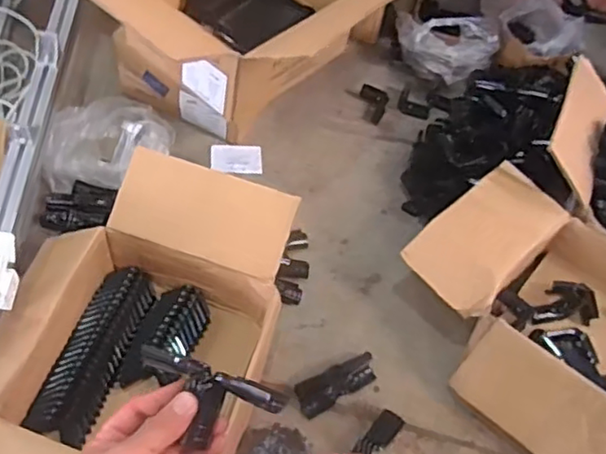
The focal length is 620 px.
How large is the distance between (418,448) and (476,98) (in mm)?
685

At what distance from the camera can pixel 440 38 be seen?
4.335 feet

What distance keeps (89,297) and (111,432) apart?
19.83 inches

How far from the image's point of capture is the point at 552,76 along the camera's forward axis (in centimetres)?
123.3

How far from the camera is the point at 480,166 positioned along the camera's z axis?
1.140 meters

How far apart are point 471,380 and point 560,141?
393 mm

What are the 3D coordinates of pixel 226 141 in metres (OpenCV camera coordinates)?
(-0.150, -0.164, 1.206)

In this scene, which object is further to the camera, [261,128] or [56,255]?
[261,128]

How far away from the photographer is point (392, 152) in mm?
1267

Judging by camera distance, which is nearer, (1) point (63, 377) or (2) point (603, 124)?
(1) point (63, 377)

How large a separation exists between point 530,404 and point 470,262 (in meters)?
0.221

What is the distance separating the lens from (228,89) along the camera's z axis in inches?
39.70

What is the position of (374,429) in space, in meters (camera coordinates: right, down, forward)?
(0.105, 0.299, 0.898)

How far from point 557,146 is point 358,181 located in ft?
1.100

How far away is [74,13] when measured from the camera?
114.7cm

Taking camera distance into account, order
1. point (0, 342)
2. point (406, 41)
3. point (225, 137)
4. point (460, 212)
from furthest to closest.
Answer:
1. point (406, 41)
2. point (225, 137)
3. point (460, 212)
4. point (0, 342)

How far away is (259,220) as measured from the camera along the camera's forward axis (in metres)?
0.910

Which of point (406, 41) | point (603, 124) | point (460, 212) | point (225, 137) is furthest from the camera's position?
point (406, 41)

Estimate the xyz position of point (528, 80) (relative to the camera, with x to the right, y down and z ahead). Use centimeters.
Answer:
(42.4, -27.4, 124.5)

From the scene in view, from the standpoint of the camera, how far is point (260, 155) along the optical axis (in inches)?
47.49

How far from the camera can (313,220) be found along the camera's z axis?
1.142 m

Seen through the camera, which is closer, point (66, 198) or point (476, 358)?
point (476, 358)

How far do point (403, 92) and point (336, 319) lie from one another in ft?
1.827
